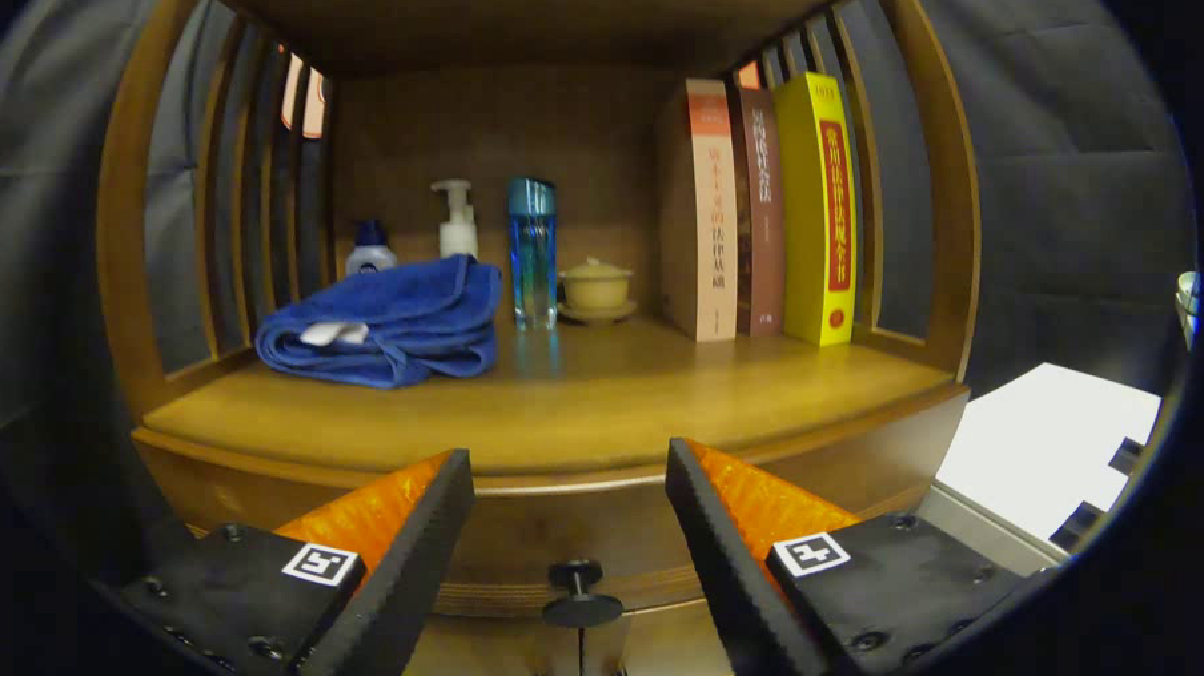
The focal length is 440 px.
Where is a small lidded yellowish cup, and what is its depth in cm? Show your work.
Pixel: (597, 288)
Edge pixels: (564, 290), (629, 290)
Size in pixels = 629 − 564 = 65 px
Actual size ≈ 7.0 cm
Depth = focal length × actual size / size in pixels = 440 × 7.0 / 65 = 47.4 cm
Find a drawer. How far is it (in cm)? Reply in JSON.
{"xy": [568, 543], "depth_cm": 16.6}
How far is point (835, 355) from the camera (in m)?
0.298
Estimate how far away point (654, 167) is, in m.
0.537
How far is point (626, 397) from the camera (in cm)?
26.0
